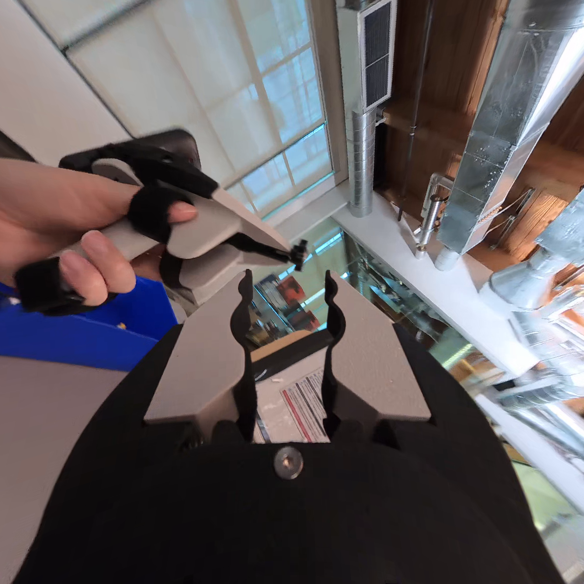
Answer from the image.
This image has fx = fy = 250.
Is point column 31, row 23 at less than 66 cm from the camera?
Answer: No
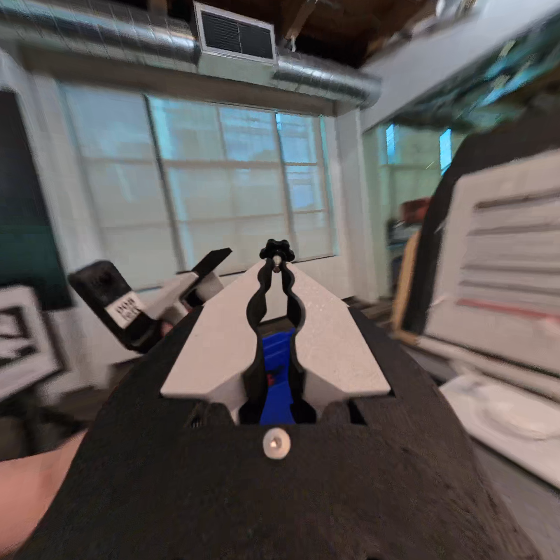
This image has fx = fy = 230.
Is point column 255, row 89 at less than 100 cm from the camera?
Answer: No
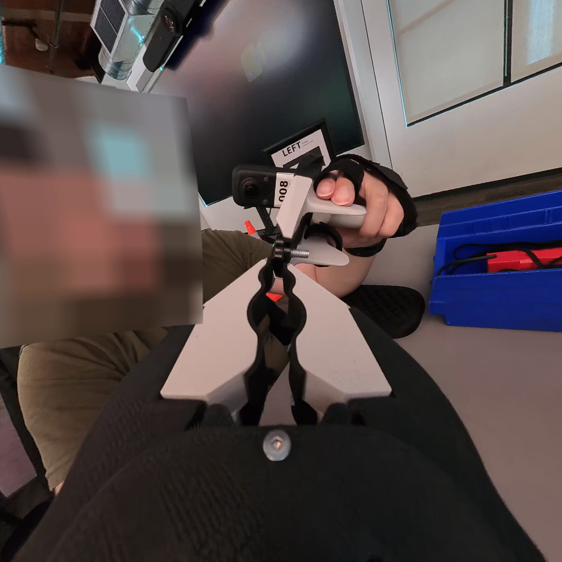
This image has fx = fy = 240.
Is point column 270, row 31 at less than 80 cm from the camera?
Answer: No
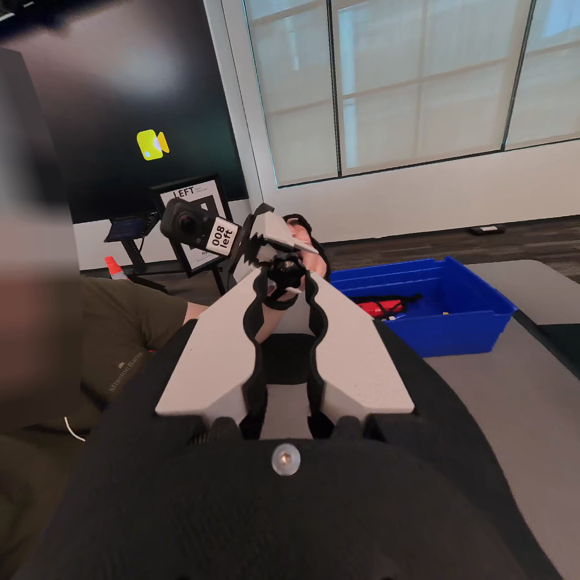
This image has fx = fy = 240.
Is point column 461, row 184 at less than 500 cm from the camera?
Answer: Yes
